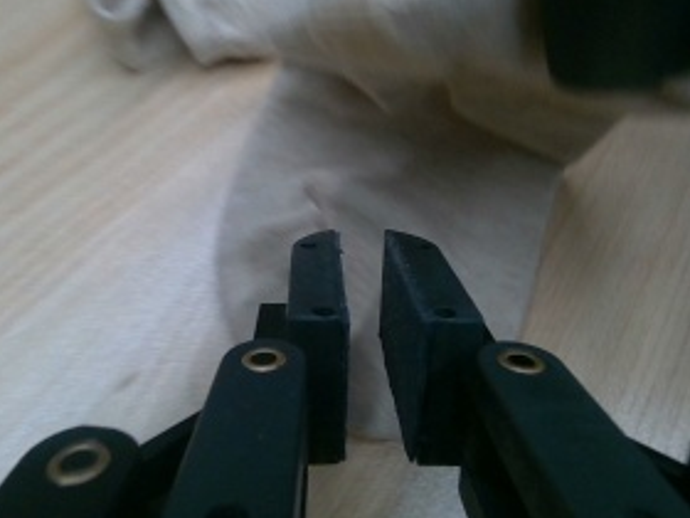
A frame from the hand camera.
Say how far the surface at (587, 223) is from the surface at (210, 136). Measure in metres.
0.111 metres
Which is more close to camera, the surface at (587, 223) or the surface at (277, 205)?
the surface at (277, 205)
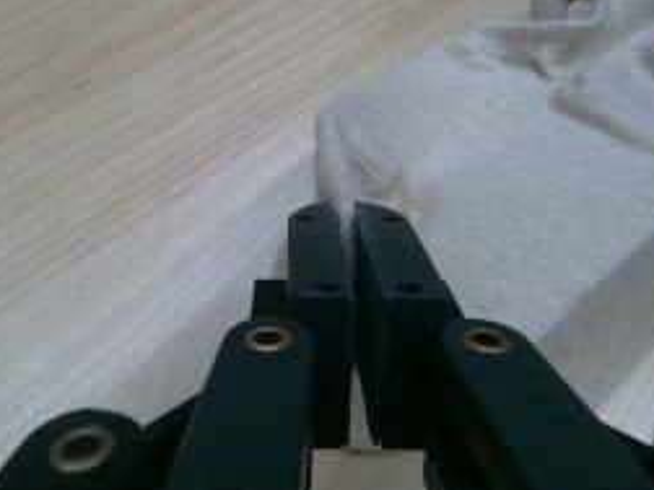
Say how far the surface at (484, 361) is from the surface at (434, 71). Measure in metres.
0.117 metres
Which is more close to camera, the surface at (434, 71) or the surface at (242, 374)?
the surface at (242, 374)
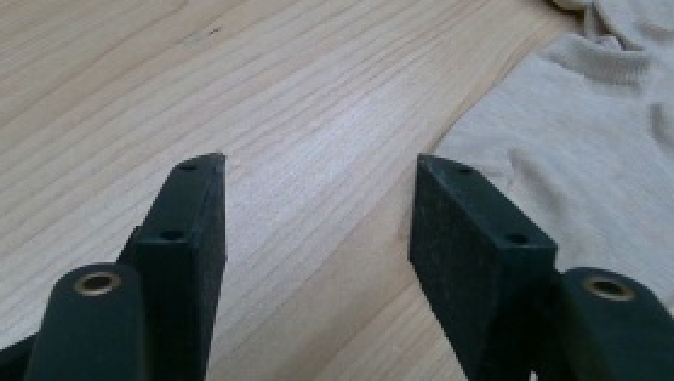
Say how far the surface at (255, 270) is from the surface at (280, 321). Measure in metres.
0.016 metres
